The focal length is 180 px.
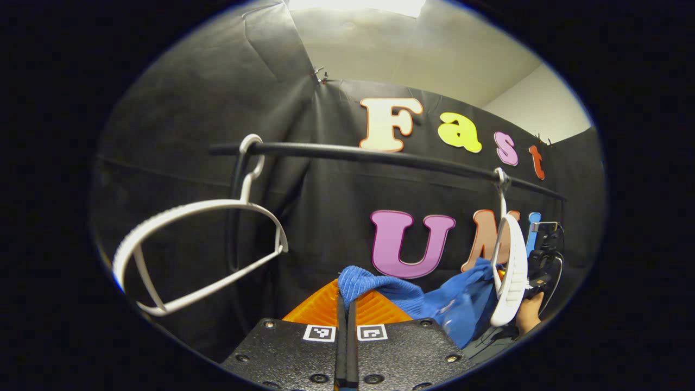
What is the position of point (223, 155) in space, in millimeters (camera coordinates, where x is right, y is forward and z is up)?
(-155, 172, 62)

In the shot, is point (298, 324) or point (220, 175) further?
point (220, 175)

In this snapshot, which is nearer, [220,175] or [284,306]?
[220,175]

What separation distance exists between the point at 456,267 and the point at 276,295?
2.283 feet

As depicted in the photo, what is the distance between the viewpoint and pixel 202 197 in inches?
8.40

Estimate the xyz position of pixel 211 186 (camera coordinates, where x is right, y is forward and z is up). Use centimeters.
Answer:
(-23.3, 23.3, 2.3)

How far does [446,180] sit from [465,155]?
0.642 feet

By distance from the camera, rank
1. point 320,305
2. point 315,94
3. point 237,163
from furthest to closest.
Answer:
point 315,94, point 237,163, point 320,305

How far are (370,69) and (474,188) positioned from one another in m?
1.951

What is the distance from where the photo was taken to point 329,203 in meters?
0.619

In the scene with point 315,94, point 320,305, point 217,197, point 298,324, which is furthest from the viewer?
point 315,94

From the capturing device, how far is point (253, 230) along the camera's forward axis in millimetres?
365

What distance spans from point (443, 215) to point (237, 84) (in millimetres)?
758

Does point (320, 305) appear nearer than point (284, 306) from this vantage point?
Yes

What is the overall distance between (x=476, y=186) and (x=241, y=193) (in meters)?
0.752

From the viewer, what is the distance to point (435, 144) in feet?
2.046

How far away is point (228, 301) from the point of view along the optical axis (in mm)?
260

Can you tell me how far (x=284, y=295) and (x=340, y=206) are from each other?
44.1 centimetres

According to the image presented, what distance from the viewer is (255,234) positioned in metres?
0.379

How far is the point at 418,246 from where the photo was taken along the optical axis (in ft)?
1.865

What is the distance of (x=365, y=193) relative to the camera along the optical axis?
0.622 metres

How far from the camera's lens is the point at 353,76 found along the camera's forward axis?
5.213 ft

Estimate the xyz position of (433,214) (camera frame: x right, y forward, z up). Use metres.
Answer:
(0.315, 0.575, -0.065)
